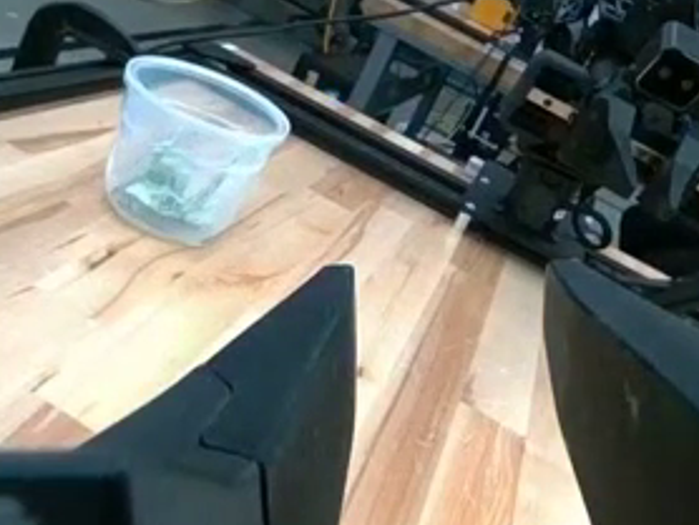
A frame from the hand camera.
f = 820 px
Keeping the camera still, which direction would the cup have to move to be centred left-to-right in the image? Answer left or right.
Right.

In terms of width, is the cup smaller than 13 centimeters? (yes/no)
Yes.

